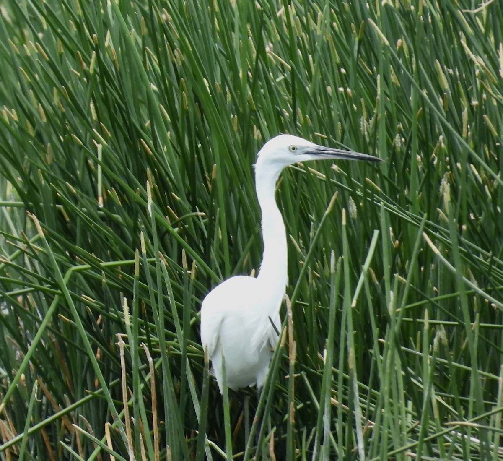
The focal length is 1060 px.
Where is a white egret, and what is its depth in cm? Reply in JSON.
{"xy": [265, 291], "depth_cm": 129.5}
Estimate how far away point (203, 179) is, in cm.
139.4
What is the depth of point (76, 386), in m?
1.356
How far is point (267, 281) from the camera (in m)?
1.284
